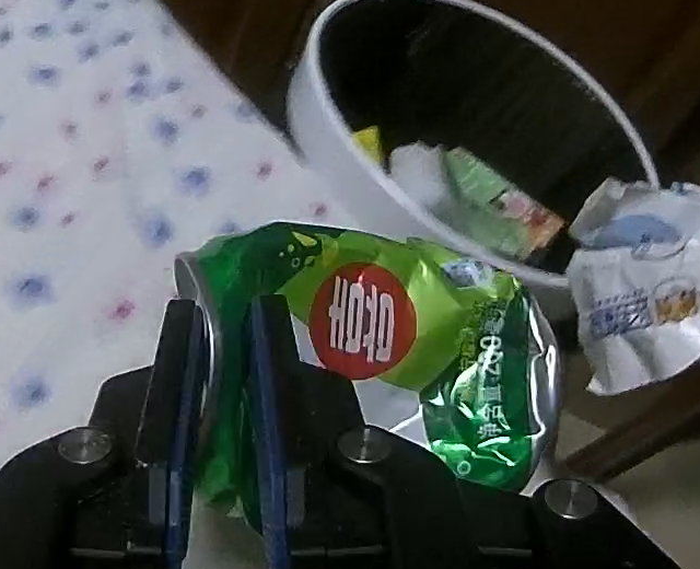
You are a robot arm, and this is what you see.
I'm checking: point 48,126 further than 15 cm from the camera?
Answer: Yes
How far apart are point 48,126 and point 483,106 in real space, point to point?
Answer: Roughly 28.0 cm
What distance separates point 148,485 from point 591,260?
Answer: Roughly 14.9 cm
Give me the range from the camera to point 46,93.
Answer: Roughly 24.2 cm
